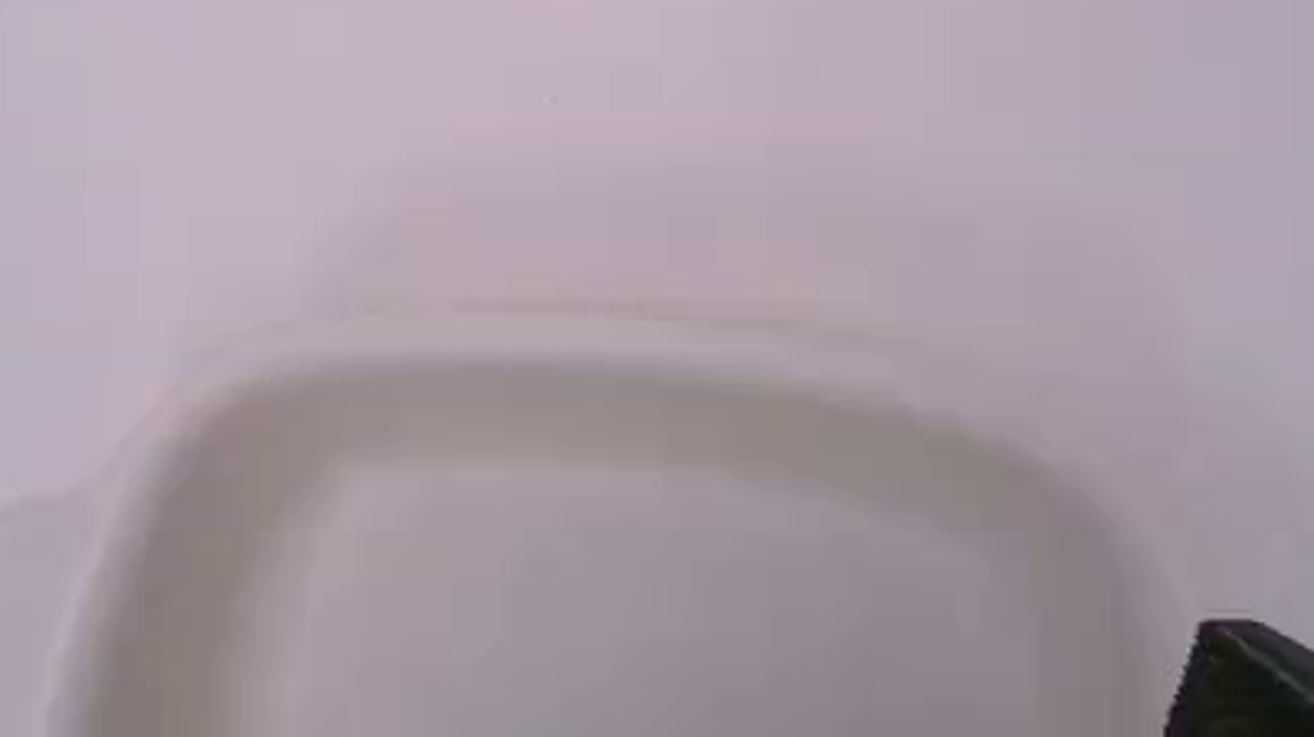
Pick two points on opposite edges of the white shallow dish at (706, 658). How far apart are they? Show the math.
Actual span ≈ 18.4 cm
Edges: (60, 658), (1135, 658)
Apparent span = 1135 − 60 = 1075 px
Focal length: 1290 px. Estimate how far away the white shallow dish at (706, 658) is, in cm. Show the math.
Distance = focal length × actual span ÷ apparent span = 1290 × 18.4 ÷ 1075 = 22.1 cm
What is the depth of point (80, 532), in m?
0.276
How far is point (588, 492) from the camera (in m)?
0.258
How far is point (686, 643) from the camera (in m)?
0.245
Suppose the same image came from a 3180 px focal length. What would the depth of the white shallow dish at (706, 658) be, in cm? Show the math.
Distance = focal length × actual span ÷ apparent span = 3180 × 18.4 ÷ 1075 = 54.4 cm
